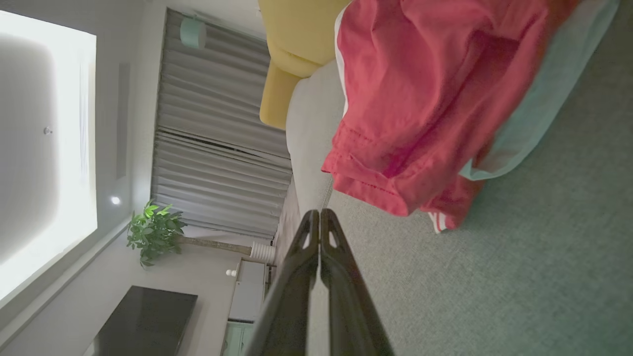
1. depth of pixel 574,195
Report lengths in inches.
4.0 in
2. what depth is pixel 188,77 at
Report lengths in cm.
319.2 cm
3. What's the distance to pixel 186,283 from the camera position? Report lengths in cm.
293.2 cm
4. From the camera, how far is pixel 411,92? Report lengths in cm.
13.3 cm
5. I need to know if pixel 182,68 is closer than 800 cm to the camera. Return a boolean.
true
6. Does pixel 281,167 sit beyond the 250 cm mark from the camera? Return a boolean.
true
